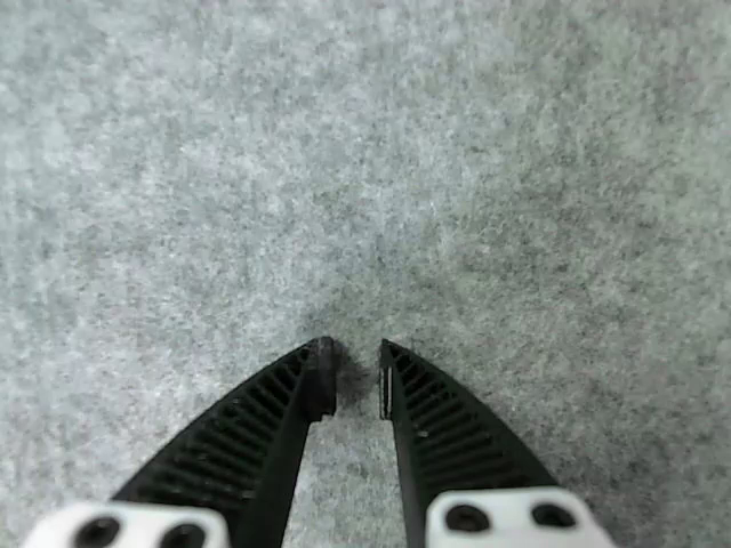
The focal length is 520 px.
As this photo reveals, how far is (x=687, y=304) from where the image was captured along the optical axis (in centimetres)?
11.9

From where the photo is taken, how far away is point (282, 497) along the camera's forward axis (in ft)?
0.30

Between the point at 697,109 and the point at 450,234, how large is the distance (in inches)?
2.31

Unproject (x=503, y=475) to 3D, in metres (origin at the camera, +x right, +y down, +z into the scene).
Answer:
(0.024, 0.033, 0.083)

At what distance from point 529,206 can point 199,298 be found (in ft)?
0.26

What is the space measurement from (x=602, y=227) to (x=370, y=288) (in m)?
0.05

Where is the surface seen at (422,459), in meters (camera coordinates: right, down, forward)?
(0.012, 0.032, 0.087)

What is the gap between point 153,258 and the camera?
0.12 m

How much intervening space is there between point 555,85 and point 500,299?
4.8cm

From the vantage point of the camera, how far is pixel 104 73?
0.382 feet

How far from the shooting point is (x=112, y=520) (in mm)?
69

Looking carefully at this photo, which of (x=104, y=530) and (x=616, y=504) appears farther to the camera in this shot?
(x=616, y=504)

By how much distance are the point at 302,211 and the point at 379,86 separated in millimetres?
33

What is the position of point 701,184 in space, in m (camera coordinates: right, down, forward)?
(0.077, -0.018, 0.114)

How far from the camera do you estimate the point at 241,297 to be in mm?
123

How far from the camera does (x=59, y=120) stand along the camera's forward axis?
11.9 cm

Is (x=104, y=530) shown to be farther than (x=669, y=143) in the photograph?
No

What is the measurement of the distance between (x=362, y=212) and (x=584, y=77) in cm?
5.6

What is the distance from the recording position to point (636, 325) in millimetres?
120

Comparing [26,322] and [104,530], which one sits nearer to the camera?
[104,530]

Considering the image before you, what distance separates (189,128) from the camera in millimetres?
118
